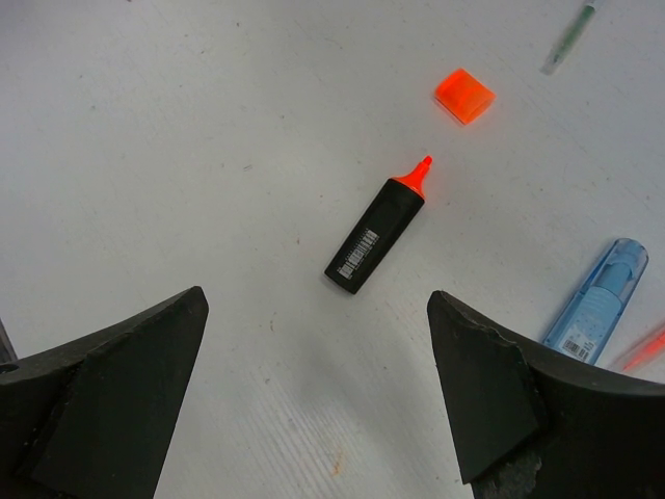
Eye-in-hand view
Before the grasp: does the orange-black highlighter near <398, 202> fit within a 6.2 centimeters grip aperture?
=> yes
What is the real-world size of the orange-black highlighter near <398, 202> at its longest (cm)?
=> ~10.0 centimeters
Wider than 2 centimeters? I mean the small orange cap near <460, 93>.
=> yes
